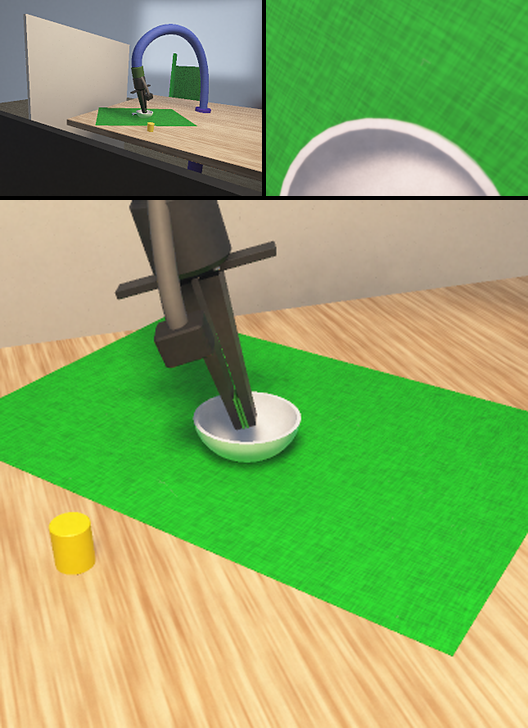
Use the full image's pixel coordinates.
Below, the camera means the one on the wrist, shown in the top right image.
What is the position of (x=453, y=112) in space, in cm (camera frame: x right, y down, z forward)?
(2.2, 0.6, 10.3)

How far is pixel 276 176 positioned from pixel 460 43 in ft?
0.358

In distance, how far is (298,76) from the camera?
12.7 cm

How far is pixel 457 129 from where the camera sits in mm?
103

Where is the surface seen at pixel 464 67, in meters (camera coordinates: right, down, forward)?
(0.025, -0.011, 0.100)

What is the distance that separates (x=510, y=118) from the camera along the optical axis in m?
0.095

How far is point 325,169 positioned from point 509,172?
2.73 inches

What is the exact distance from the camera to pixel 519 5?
0.301 feet

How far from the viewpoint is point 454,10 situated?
0.328ft

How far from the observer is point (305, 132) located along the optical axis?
12.8cm

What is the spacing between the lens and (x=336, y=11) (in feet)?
0.386

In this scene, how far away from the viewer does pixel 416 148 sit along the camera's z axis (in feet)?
0.329

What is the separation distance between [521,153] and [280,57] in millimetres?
113
